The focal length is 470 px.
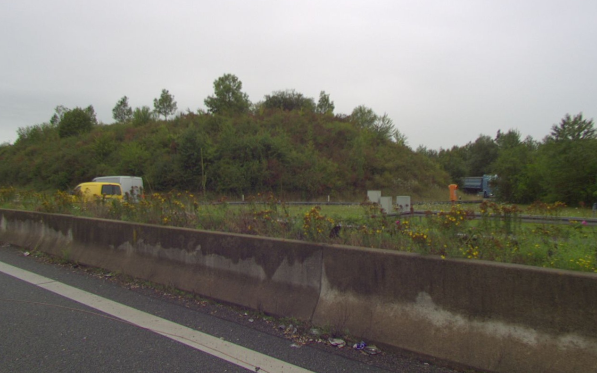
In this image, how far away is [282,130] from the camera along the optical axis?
7112 centimetres

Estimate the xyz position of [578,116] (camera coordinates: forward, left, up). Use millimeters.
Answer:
(38663, -21987, 5437)

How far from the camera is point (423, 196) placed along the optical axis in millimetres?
65776

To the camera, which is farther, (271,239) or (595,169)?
(595,169)

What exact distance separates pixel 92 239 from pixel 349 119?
71143 millimetres

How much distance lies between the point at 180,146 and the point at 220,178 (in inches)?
251

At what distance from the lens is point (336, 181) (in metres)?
61.7

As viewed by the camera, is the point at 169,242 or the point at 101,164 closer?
the point at 169,242

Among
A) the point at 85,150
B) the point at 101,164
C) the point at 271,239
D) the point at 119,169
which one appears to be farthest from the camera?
the point at 85,150

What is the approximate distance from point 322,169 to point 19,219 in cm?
5058

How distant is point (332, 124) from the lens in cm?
7624

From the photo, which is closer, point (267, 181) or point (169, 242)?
point (169, 242)

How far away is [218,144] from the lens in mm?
64191

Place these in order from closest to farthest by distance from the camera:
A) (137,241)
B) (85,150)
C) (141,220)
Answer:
(137,241) < (141,220) < (85,150)

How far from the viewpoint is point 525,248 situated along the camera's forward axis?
13.4 ft

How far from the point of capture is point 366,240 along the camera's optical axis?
5164 mm

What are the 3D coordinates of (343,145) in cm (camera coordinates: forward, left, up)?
(7019, -654, 602)

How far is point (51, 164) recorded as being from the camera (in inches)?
2885

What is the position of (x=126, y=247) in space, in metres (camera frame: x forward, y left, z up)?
(7.18, 2.68, -0.93)

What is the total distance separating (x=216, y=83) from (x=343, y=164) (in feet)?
85.5

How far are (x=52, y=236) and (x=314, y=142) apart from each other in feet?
201

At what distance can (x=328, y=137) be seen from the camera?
6940 centimetres

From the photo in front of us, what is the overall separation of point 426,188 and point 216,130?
3092 cm
